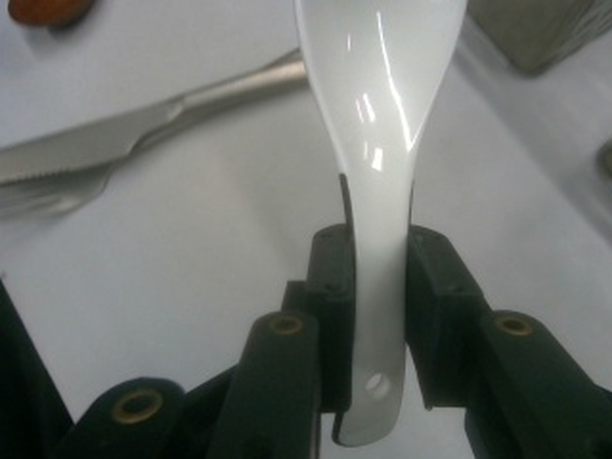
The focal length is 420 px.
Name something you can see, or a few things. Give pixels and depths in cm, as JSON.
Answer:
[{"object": "white spoon", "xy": [375, 115], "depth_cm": 8.2}]

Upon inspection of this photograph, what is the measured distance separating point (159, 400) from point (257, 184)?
15.3 centimetres

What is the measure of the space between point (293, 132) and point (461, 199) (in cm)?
8.8

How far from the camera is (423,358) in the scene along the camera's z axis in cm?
7.7

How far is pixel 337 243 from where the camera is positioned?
93mm

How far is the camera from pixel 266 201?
0.661 feet

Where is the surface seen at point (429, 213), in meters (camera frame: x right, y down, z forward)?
(0.058, -0.008, 0.189)

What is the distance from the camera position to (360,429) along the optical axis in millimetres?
95

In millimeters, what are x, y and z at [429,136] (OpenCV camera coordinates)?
(60, -45, 197)

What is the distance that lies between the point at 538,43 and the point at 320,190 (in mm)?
117

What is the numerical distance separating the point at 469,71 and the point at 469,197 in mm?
66

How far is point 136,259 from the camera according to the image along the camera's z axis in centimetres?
20.4

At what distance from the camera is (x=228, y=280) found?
0.20 m

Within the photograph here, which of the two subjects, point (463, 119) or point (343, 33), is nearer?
point (343, 33)

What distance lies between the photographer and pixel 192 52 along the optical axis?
22.5 centimetres

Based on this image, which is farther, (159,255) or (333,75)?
(159,255)

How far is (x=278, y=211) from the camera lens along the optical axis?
7.86 inches

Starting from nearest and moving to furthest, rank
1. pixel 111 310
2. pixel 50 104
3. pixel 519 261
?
pixel 519 261
pixel 111 310
pixel 50 104
